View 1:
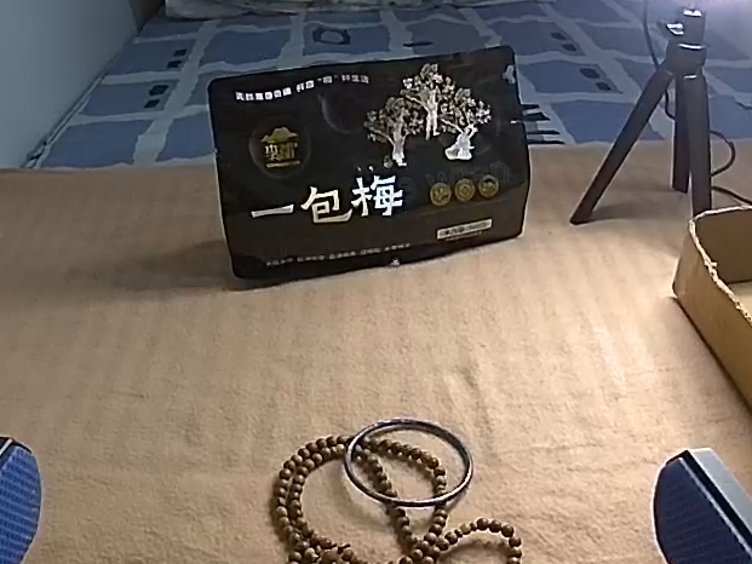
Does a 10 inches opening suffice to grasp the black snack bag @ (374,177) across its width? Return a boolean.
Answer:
true
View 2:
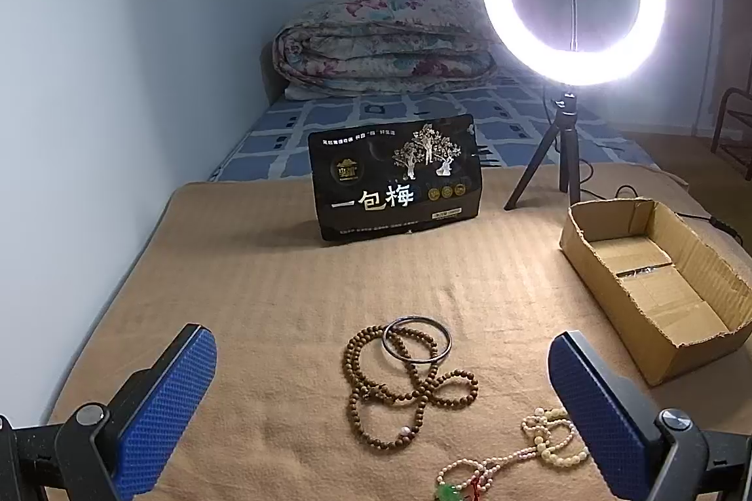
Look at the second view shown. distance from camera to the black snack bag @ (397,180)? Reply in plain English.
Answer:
That's 21.7 inches.
